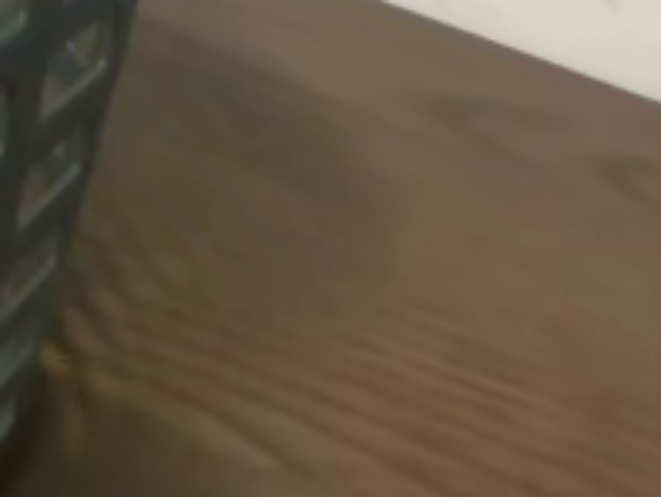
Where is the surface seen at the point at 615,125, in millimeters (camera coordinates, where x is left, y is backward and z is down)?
(-148, -551, -64)

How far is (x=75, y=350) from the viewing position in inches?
13.50

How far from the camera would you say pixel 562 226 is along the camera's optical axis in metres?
0.461

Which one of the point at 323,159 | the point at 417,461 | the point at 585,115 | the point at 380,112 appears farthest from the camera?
the point at 585,115

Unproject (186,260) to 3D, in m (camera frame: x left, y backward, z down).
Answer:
(0.046, -0.387, 0.004)

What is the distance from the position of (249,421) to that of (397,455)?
0.045 meters

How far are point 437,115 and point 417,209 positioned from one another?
83 millimetres

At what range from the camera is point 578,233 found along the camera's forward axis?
459mm

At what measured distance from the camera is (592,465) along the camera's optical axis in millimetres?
347

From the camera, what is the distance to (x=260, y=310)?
1.228ft

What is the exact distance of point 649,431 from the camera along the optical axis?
1.199ft

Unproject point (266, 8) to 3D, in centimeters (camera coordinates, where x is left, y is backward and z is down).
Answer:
(2.8, -55.9, -11.8)

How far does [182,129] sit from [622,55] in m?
0.256

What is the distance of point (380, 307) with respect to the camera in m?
0.389

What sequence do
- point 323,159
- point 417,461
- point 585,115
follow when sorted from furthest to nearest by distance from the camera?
point 585,115, point 323,159, point 417,461

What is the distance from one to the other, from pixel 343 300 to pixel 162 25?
0.633ft

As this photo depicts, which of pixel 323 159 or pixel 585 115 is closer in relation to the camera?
pixel 323 159

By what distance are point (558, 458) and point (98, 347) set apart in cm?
14.5

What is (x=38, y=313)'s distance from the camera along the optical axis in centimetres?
24.7

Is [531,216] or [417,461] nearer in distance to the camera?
[417,461]

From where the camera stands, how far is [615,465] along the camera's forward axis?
13.76 inches

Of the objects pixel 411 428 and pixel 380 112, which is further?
pixel 380 112
